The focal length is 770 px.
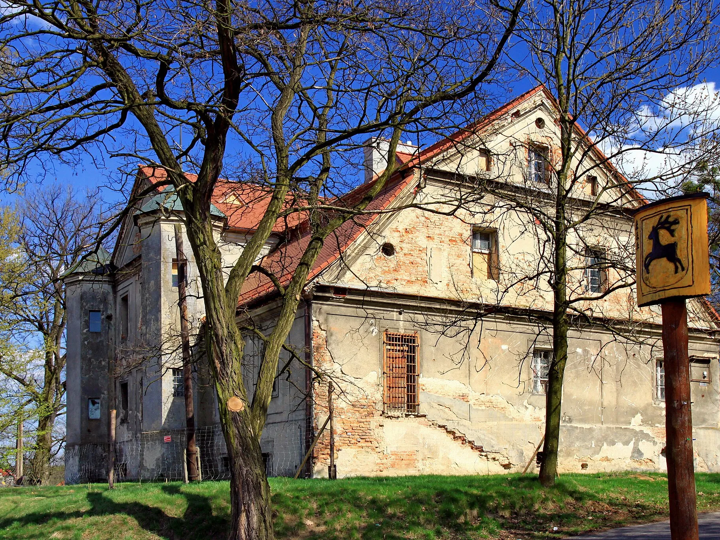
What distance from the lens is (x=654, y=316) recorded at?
2246 cm

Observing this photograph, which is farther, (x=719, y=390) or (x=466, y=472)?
(x=719, y=390)

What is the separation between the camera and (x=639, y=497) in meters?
15.0

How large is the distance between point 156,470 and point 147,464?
0.61 m

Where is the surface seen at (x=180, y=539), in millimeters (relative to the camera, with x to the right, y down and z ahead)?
(-2942, 4427, 12577)

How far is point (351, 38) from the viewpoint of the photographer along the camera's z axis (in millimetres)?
10829

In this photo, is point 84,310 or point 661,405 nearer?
point 661,405

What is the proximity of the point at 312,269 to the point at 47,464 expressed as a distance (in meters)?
19.8

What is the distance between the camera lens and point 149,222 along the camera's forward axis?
23298 mm

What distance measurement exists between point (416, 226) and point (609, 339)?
7029 millimetres

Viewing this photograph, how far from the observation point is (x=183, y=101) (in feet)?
33.9

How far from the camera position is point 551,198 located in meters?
16.7

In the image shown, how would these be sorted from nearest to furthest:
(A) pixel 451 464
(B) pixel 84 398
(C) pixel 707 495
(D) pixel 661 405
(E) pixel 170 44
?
(E) pixel 170 44
(C) pixel 707 495
(A) pixel 451 464
(D) pixel 661 405
(B) pixel 84 398

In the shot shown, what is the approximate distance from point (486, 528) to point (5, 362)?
17105 mm

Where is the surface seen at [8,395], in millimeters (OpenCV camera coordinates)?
(-10896, 3892, 23757)

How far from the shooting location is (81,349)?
28.0m

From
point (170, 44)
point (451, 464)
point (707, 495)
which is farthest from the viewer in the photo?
point (451, 464)

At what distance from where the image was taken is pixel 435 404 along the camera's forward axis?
18975 millimetres

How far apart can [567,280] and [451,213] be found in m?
9.89

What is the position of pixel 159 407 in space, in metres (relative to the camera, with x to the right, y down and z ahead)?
(-6.01, 4.13, 22.97)

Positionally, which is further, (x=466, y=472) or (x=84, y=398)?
(x=84, y=398)

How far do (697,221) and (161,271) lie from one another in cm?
1947

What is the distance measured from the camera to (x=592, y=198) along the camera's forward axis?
72.4 ft
